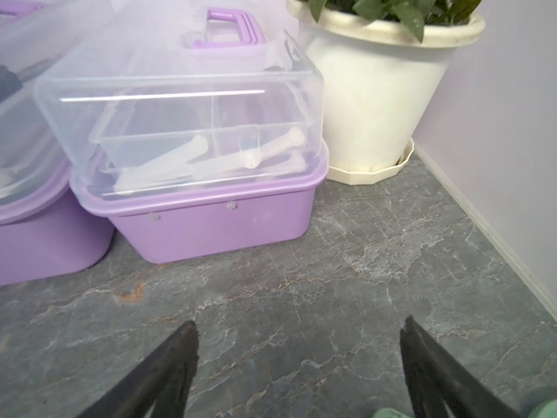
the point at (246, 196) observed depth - 16.2 centimeters.
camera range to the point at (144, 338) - 16.9 centimeters.
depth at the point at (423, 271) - 19.8 centimeters.
